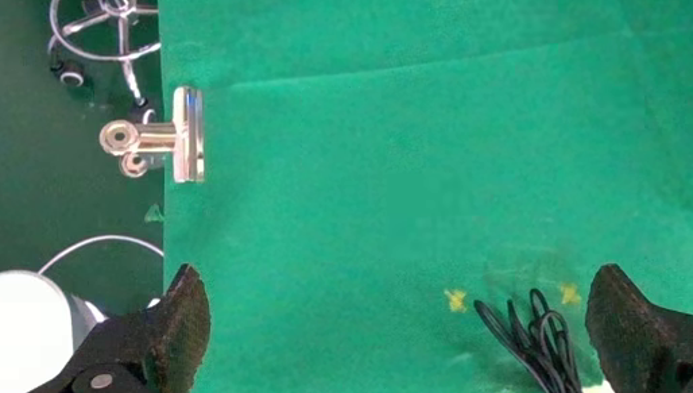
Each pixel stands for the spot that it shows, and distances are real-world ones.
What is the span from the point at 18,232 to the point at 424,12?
823 mm

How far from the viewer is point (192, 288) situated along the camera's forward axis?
13.3cm

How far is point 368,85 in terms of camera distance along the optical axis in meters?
0.419

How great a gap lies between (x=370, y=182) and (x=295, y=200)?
1.95 inches

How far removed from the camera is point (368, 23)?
0.443m

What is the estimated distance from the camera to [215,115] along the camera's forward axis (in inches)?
16.29

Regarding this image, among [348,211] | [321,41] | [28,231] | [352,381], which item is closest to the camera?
[352,381]

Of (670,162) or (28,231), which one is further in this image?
(28,231)

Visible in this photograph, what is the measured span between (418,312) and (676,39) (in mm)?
278

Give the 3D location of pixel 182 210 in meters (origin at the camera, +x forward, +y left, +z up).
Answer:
(0.383, 0.106, -0.009)

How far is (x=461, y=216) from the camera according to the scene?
0.373 m

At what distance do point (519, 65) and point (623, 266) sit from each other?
158 mm

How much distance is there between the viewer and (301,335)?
34.4cm

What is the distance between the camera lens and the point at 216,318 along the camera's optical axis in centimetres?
35.1

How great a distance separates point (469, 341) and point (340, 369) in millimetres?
77

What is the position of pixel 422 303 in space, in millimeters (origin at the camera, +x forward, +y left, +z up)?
(349, -46, -64)

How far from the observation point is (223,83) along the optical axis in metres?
0.425

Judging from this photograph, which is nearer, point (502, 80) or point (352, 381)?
point (352, 381)

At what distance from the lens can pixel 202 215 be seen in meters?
0.380

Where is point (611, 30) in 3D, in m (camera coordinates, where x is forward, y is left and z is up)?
(0.432, -0.192, 0.120)

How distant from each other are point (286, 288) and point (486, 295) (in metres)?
0.121

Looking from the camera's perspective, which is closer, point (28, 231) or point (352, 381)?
point (352, 381)

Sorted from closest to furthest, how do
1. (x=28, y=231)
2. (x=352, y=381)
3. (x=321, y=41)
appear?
1. (x=352, y=381)
2. (x=321, y=41)
3. (x=28, y=231)
